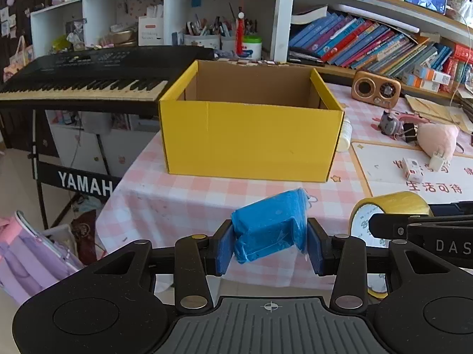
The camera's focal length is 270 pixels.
> To group a napkin with the Yamaha keyboard near [115, 80], which side of the photo, left or right, should it be placed on?
left
> If the camera panned right, would the Yamaha keyboard near [115, 80]'s distance from the centre of the view grow?
yes
